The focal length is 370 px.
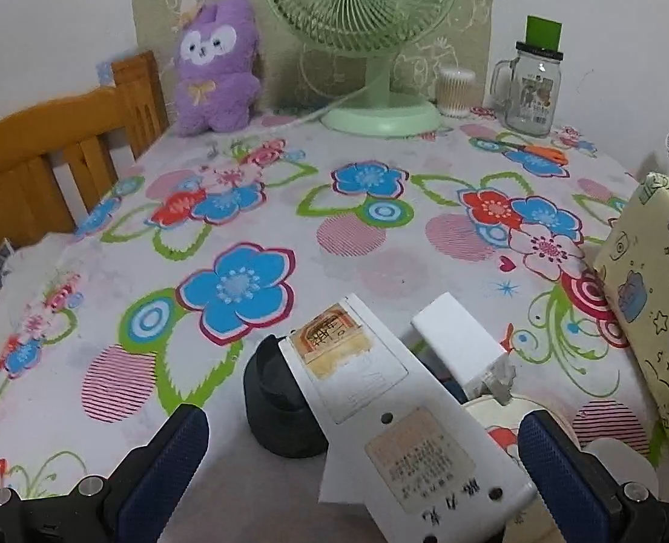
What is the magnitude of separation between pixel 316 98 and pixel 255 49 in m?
0.142

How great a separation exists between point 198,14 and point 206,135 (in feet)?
0.671

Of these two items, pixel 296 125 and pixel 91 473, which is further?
pixel 296 125

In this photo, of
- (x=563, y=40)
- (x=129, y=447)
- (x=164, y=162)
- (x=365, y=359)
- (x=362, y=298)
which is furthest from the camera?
(x=563, y=40)

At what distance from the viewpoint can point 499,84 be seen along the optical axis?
55.7 cm

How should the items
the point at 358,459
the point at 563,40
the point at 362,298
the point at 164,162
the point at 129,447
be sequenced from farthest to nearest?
the point at 563,40 > the point at 164,162 > the point at 362,298 > the point at 129,447 > the point at 358,459

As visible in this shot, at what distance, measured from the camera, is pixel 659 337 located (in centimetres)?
15.3

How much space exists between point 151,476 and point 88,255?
1.003 feet

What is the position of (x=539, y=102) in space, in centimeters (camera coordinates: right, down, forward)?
(28.8, -25.2, 44.0)

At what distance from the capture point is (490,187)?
0.348 metres

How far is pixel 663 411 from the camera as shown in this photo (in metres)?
0.141

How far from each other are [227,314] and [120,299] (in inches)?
3.82

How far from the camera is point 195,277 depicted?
263 mm

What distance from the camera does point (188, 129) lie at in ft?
1.654

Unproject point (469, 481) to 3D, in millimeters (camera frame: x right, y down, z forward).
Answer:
(38, 60, 89)

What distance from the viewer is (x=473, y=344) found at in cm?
15.8

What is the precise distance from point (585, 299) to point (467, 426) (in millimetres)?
189

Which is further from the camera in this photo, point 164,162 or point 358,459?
point 164,162

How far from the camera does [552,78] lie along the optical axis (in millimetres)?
418

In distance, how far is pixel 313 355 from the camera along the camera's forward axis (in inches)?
6.11

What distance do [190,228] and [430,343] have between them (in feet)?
0.779

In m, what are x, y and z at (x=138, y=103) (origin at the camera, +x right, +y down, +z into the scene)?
(-0.333, -0.287, 0.521)

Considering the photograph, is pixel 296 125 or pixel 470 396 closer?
pixel 470 396
